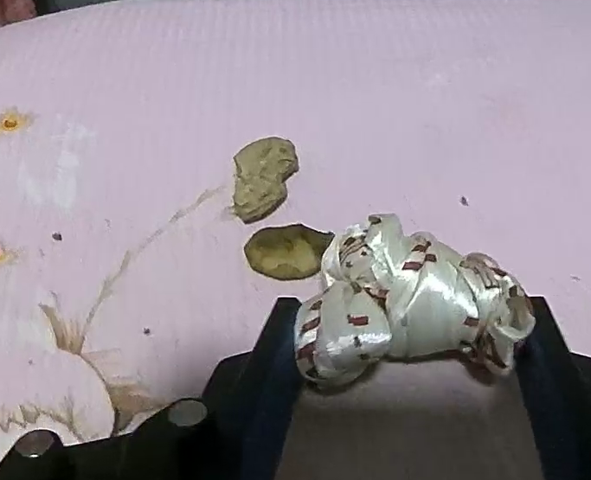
I want the one farther from the camera, the wrapper at (x=416, y=307) or the pink table at (x=490, y=78). Reply in plain English. The pink table is the farther one.
Give the depth of the spot at (x=188, y=48) relative to the camera. Use centimeters. Reply in plain English. Approximately 18.7 centimetres.
Looking at this photo, what's the depth of the spot at (x=11, y=331) in centimeters? Reply in plain English. That's 13.2 centimetres.
how much deeper in the frame is the spot at (x=105, y=167) than the spot at (x=461, y=342)
Use centimeters. Reply in plain English. By about 5.1 centimetres.
Pick the farther one: the spot at (x=77, y=450) or the spot at (x=110, y=103). Reply in plain English. The spot at (x=110, y=103) is further.
how far the pink table at (x=490, y=78) from the spot at (x=188, y=48)
Use centimeters. Reply in plain English. Roughly 11.1 centimetres.
